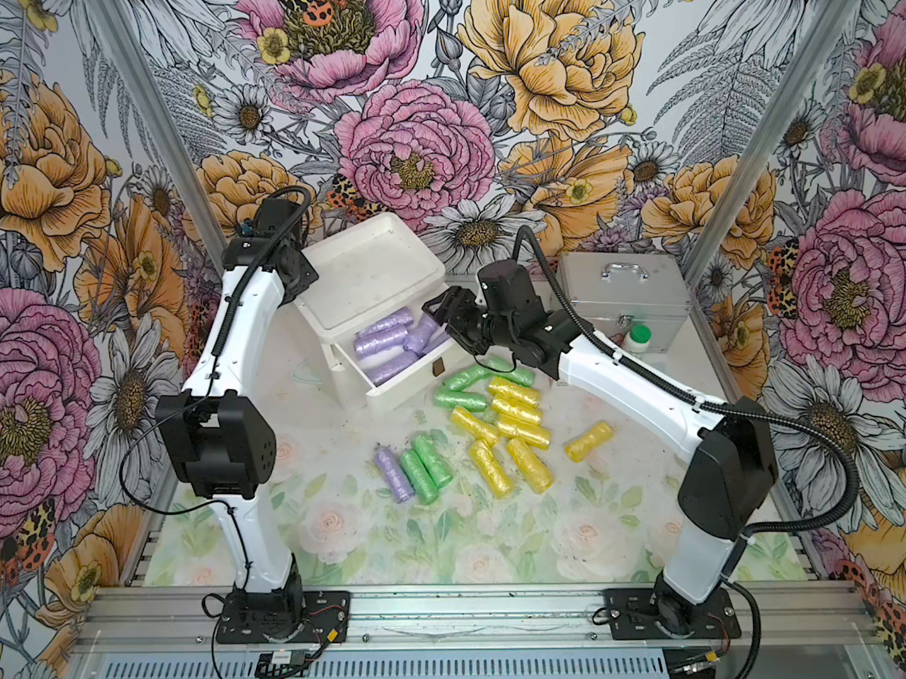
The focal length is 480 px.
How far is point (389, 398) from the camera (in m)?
0.77
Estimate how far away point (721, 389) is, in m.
1.04
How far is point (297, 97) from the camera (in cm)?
92.3
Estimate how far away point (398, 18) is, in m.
0.82
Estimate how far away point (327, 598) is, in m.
0.77
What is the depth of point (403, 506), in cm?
86.7
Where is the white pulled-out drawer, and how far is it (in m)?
(339, 352), 0.816 m
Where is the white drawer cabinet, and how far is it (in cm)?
(353, 267), 93.3 cm
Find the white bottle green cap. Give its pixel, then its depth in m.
(637, 340), 1.000 m
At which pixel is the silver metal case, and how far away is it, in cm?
(604, 287), 101.4 cm
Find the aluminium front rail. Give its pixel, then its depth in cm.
(441, 624), 75.5 cm
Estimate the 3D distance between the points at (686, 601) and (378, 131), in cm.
94.9
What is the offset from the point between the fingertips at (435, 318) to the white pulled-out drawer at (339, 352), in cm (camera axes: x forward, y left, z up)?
-1.1, 16.3, -5.8
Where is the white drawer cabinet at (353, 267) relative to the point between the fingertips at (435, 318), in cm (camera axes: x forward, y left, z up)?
10.6, 16.1, 9.9
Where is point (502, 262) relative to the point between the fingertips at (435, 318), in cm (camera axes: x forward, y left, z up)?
-16.5, -9.6, 7.5
